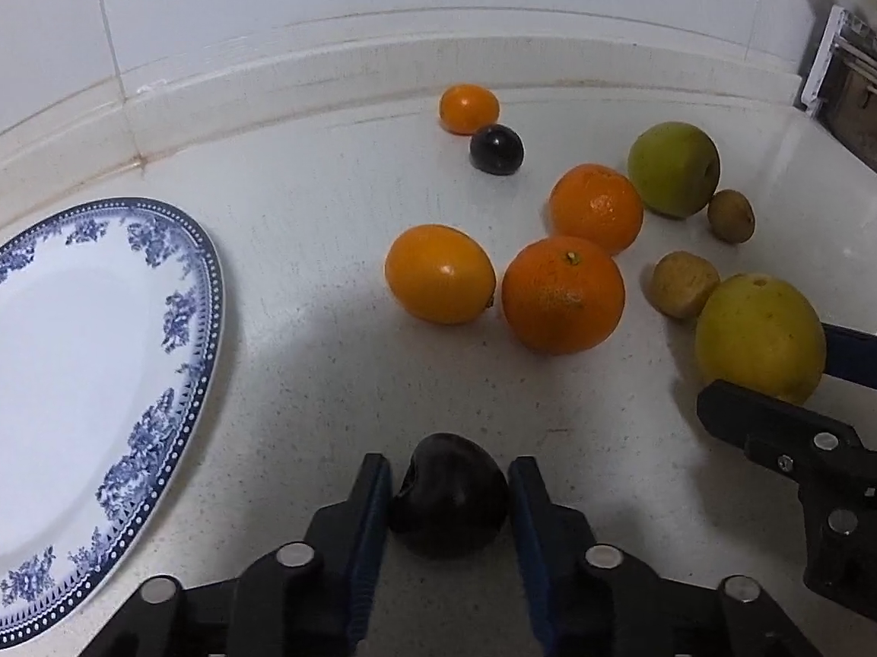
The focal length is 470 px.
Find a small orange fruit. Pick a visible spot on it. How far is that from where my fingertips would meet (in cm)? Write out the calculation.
Where the fingertips would meet: pixel (447, 472), depth: about 13.1 cm
Small orange fruit: pixel (561, 289), depth: about 13.7 cm
Forward = object depth - fingertip depth = 13.7 - 13.1 = 0.6 cm
Right of the fingertips: about 3.4 cm
Down from the fingertips: about -5.3 cm
Distance = sqrt(forward^2 + right^2 + down^2) = sqrt(0.6^2 + 3.4^2 + (-5.3)^2) = 6.3 cm
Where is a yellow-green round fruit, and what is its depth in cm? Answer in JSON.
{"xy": [760, 337], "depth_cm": 11.7}
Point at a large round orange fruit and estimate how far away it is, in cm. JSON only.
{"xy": [595, 203], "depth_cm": 17.0}
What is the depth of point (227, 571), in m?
0.106
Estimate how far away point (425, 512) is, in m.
0.101
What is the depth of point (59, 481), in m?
0.111
